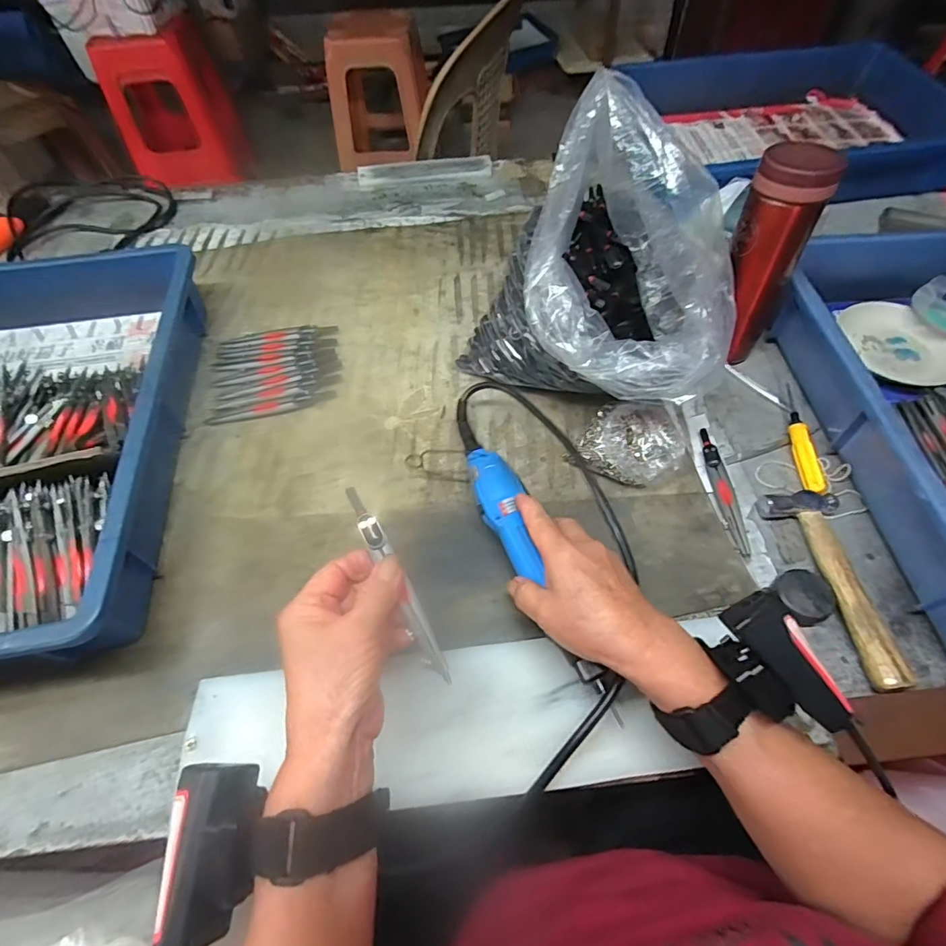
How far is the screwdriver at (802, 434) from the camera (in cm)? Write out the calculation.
Edge pixels: (786, 386), (828, 493)
True size parallel to the image plane ≈ 10.7 cm
Apparent size = sqrt((828 - 786)^2 + (493 - 386)^2) = 115 px
Focal length ≈ 490 px
Distance from the camera = focal length * true size / apparent size = 490 * 10.7 / 115 = 45.6 cm
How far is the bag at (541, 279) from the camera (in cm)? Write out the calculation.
Edge pixels: (632, 79), (495, 379)
True size parallel to the image plane ≈ 27.3 cm
Apparent size = sqrt((632 - 495)^2 + (379 - 79)^2) = 330 px
Distance from the camera = focal length * true size / apparent size = 490 * 27.3 / 330 = 40.5 cm
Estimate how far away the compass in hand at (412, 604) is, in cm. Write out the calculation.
Edge pixels: (348, 487), (447, 682)
True size parallel to the image plane ≈ 13.6 cm
Apparent size = sqrt((447 - 348)^2 + (682 - 487)^2) = 219 px
Distance from the camera = focal length * true size / apparent size = 490 * 13.6 / 219 = 30.4 cm
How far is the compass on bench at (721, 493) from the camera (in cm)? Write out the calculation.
Edge pixels: (702, 428), (745, 557)
True size parallel to the image plane ≈ 12.1 cm
Apparent size = sqrt((745 - 702)^2 + (557 - 428)^2) = 136 px
Distance from the camera = focal length * true size / apparent size = 490 * 12.1 / 136 = 43.6 cm
